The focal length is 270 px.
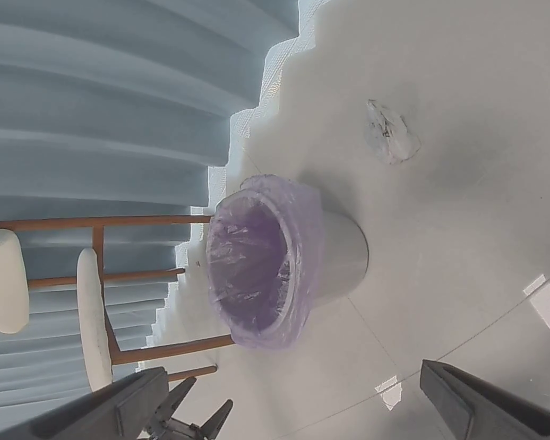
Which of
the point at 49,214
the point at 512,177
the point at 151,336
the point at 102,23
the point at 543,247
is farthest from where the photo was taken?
the point at 151,336

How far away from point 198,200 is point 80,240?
1.433ft

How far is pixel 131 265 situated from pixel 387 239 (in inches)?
37.02

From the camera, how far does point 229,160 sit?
95.0 cm

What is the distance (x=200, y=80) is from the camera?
0.646 m

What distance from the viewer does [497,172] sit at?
0.363 metres

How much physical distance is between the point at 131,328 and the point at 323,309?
1.126 metres

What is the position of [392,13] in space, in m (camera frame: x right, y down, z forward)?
(0.252, -0.467, 0.505)

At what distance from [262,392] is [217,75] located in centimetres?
92.7

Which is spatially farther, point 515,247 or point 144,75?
point 144,75

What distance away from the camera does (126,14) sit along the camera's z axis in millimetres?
491

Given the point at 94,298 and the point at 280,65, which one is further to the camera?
the point at 280,65

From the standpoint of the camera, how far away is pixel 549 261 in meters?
0.293

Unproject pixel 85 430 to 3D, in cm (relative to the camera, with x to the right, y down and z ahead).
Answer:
(-4.7, 5.0, 4.9)

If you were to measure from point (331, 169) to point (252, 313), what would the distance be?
366 millimetres

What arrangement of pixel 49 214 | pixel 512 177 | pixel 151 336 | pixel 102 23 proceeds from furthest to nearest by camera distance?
pixel 151 336 → pixel 49 214 → pixel 102 23 → pixel 512 177

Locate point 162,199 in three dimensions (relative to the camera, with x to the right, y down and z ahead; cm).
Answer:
(-36.9, -7.0, 87.7)

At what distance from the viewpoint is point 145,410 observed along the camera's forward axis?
0.255 feet

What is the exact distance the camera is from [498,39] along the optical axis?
347 mm

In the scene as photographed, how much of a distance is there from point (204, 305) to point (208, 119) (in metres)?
0.680

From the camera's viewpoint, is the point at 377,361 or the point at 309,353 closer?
the point at 377,361

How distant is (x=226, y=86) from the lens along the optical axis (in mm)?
702

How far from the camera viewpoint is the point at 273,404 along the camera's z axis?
0.733 meters
